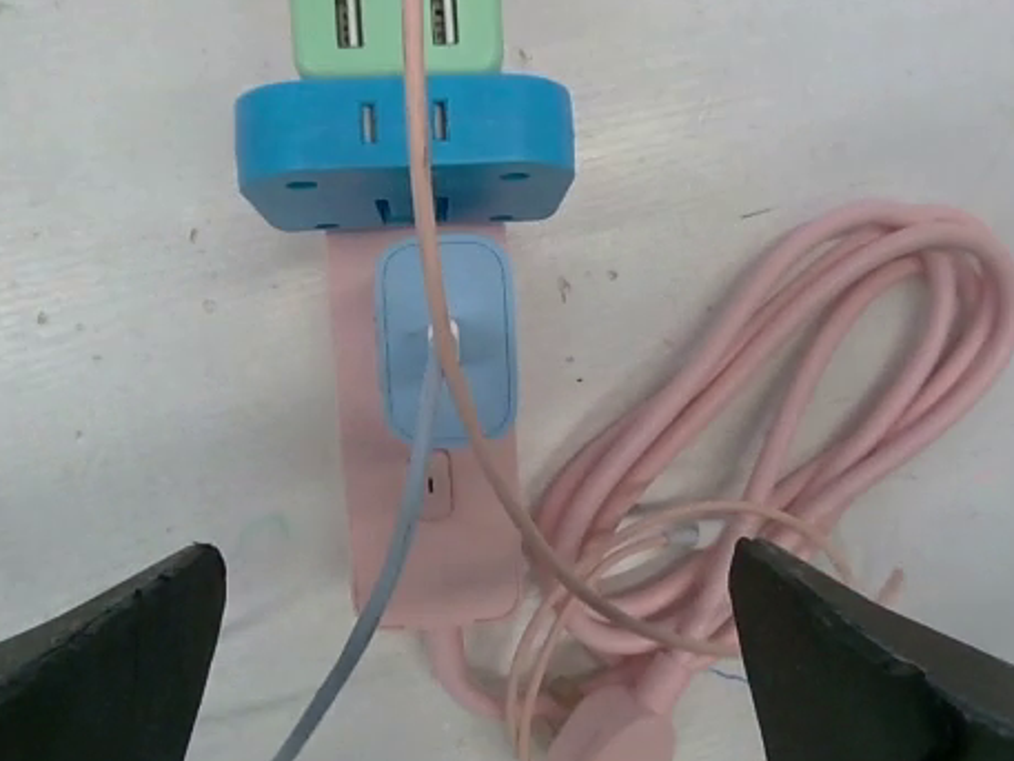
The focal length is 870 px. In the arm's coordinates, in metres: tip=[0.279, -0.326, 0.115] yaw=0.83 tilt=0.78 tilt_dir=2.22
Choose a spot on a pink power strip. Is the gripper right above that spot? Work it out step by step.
Pink power strip: pixel (462, 557)
Where the gripper would land: (440, 486)
Error right in the image: about 0.006 m
Error up in the image: about -0.019 m
Image right, in the arm's axes = (cos(yaw), sin(yaw)) = (cos(0.83), sin(0.83)) = (0.675, 0.738)
Image up, in the arm's axes = (-sin(yaw), cos(yaw)) = (-0.738, 0.675)
Move = error right * image right + error up * image up = 0.006 * (0.675, 0.738) + (-0.019) * (-0.738, 0.675) = (0.018, -0.008) m
Target = tip + move = (0.279, -0.326) + (0.018, -0.008) = (0.297, -0.334) m
Length of the move = sqrt(0.018^2 + (-0.008)^2) = 0.01970 m
Lined up (within 0.02 m)? 0.01970 < 0.02, so yes
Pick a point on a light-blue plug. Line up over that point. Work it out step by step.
Light-blue plug: pixel (449, 327)
Where the gripper would land: (440, 486)
Error right in the image: about -0.003 m
Error up in the image: about 0.038 m
Image right, in the arm's axes = (cos(yaw), sin(yaw)) = (cos(0.83), sin(0.83)) = (0.675, 0.738)
Image up, in the arm's axes = (-sin(yaw), cos(yaw)) = (-0.738, 0.675)
Move = error right * image right + error up * image up = -0.003 * (0.675, 0.738) + 0.038 * (-0.738, 0.675) = (-0.030, 0.023) m
Target = tip + move = (0.279, -0.326) + (-0.030, 0.023) = (0.249, -0.303) m
Length of the move = sqrt((-0.030)^2 + 0.023^2) = 0.038 m
Lined up before moving (within 0.02 m)? 0.038 >= 0.02, so no
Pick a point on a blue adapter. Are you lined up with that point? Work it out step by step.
Blue adapter: pixel (396, 147)
Where the gripper would land: (440, 486)
Error right in the image: about -0.013 m
Error up in the image: about 0.071 m
Image right, in the arm's axes = (cos(yaw), sin(yaw)) = (cos(0.83), sin(0.83)) = (0.675, 0.738)
Image up, in the arm's axes = (-sin(yaw), cos(yaw)) = (-0.738, 0.675)
Move = error right * image right + error up * image up = -0.013 * (0.675, 0.738) + 0.071 * (-0.738, 0.675) = (-0.061, 0.038) m
Target = tip + move = (0.279, -0.326) + (-0.061, 0.038) = (0.218, -0.288) m
Length of the move = sqrt((-0.061)^2 + 0.038^2) = 0.072 m
Lined up (within 0.02 m)? 0.072 >= 0.02, so no
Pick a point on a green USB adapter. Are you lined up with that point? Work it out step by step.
Green USB adapter: pixel (396, 9)
Where the gripper would land: (440, 486)
Error right in the image: about -0.013 m
Error up in the image: about 0.098 m
Image right, in the arm's axes = (cos(yaw), sin(yaw)) = (cos(0.83), sin(0.83)) = (0.675, 0.738)
Image up, in the arm's axes = (-sin(yaw), cos(yaw)) = (-0.738, 0.675)
Move = error right * image right + error up * image up = -0.013 * (0.675, 0.738) + 0.098 * (-0.738, 0.675) = (-0.081, 0.057) m
Target = tip + move = (0.279, -0.326) + (-0.081, 0.057) = (0.198, -0.269) m
Length of the move = sqrt((-0.081)^2 + 0.057^2) = 0.099 m
Lined up (within 0.02 m)? 0.099 >= 0.02, so no
